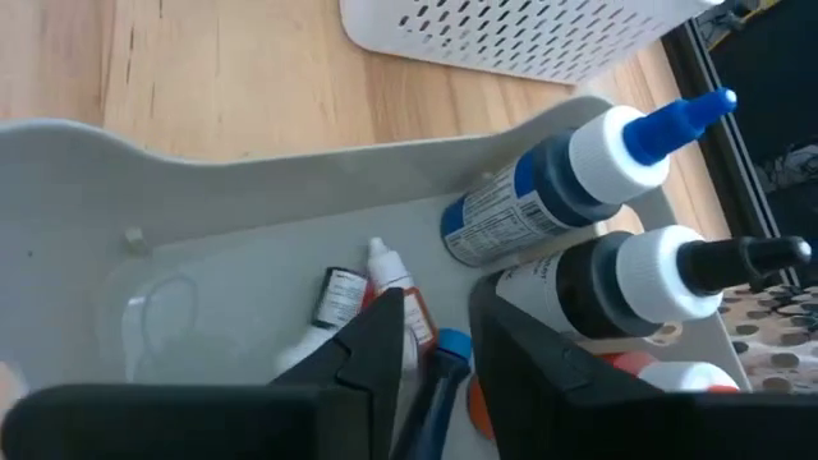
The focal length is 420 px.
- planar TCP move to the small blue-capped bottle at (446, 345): Right 0.2 inches, down 1.9 inches
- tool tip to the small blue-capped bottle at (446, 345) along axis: 1.9 inches
